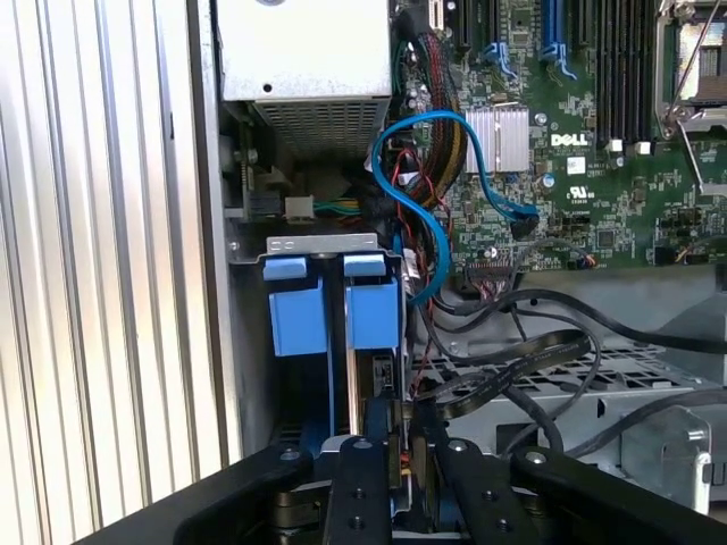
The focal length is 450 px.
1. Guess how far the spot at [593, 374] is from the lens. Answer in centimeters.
~25.3 centimeters.
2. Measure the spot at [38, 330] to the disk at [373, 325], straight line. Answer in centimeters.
~28.1 centimeters.
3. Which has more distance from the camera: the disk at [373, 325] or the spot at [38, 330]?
The spot at [38, 330].
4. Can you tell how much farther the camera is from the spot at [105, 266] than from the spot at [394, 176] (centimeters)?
~5.2 centimeters.
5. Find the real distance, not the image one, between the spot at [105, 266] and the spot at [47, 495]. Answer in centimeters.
~18.0 centimeters.
